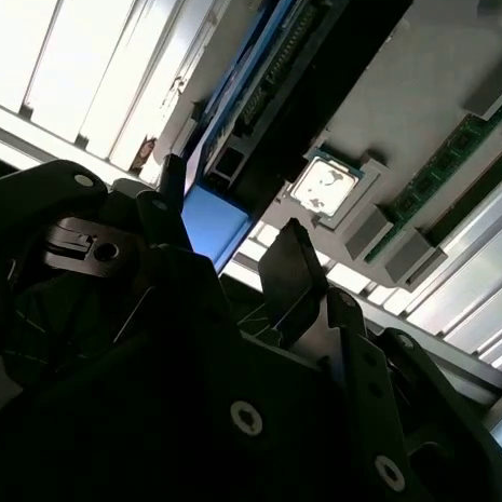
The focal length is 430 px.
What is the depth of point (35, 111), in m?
0.276
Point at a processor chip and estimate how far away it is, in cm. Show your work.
Position in the image: (326, 184)
Opposite edges: (308, 210), (339, 164)
Span in pixels = √((339 - 308)² + (210 - 164)²) = 55 px
True span ≈ 3.4 cm
Distance = focal length × true span / span in pixels = 430 × 3.4 / 55 = 26.6 cm
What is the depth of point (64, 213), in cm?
9.5
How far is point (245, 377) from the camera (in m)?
0.072
